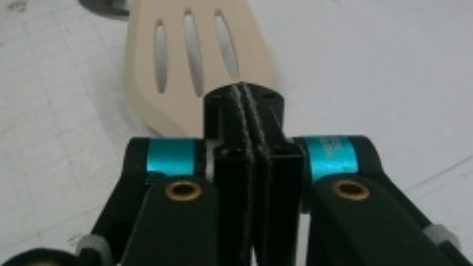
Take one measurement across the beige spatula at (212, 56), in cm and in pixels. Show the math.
Real span ≈ 7.4 cm
Edges: (125, 71), (266, 48)
Span in the image = √((266 − 125)² + (71 − 48)²) = 143 px
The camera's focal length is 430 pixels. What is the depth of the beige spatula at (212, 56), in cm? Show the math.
Distance from the camera = focal length × real span / span in the image = 430 × 7.4 / 143 = 22.3 cm
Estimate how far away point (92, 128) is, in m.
0.24
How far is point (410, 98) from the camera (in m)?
0.22
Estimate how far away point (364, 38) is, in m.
0.26
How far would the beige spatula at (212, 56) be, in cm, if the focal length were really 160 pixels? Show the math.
Distance from the camera = focal length × real span / span in the image = 160 × 7.4 / 143 = 8.3 cm
